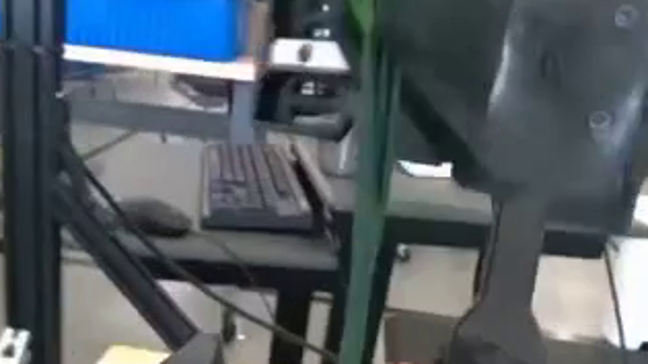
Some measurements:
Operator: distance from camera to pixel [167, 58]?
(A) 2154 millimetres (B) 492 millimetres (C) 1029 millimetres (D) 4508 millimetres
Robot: A
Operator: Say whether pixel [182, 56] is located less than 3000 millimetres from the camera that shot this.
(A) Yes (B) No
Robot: A
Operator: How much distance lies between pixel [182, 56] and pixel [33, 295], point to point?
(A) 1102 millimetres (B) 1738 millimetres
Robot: B
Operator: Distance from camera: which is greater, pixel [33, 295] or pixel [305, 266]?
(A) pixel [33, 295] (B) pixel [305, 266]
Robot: B
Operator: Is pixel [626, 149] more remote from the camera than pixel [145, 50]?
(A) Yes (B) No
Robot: B
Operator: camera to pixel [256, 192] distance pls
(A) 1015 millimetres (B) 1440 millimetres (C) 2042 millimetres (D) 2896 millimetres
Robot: A
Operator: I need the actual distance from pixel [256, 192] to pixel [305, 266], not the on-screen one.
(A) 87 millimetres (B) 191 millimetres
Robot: B
